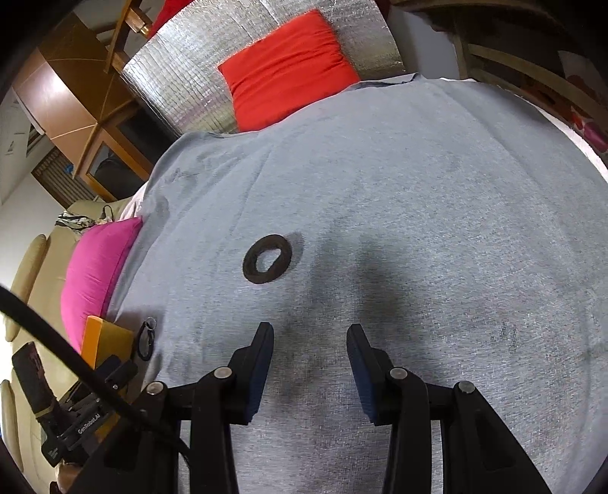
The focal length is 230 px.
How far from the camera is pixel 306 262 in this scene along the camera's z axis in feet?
0.636

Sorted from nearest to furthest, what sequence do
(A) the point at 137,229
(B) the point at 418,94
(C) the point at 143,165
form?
(B) the point at 418,94
(A) the point at 137,229
(C) the point at 143,165

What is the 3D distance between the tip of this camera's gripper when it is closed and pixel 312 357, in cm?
3.2

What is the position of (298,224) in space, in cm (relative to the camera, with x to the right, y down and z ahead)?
(-0.9, -4.2, 22.4)

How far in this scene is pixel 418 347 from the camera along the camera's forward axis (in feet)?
0.406

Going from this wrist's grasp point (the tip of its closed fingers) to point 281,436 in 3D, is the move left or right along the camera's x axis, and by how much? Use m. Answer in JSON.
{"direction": "left", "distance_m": 0.019}

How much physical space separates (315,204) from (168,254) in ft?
0.943

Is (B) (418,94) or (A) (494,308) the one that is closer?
(A) (494,308)

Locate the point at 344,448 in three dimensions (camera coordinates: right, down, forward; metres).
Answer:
(0.022, 0.108, 0.108)

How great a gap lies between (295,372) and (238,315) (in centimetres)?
7.9

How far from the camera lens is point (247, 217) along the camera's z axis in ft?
0.906

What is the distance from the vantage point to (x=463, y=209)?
0.152 meters

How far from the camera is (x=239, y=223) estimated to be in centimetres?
27.9

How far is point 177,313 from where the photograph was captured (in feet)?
0.839

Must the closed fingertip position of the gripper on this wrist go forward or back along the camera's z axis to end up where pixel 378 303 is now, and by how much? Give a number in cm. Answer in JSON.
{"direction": "forward", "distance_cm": 2.2}

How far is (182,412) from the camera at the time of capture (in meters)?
0.066

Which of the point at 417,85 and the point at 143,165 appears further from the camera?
the point at 143,165

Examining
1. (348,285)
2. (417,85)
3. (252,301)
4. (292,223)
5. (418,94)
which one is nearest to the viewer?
(348,285)

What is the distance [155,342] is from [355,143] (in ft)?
1.226

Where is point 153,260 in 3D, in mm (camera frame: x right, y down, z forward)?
(-306, -15, 392)

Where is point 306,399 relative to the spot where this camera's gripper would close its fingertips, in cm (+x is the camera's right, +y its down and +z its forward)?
(-0.2, 5.0, 0.6)

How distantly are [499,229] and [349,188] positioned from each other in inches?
5.68

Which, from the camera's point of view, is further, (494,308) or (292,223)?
(292,223)

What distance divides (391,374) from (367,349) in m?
0.019

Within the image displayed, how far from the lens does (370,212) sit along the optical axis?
0.193 m

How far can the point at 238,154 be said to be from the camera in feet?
1.460

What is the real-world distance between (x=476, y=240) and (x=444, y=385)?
0.102m
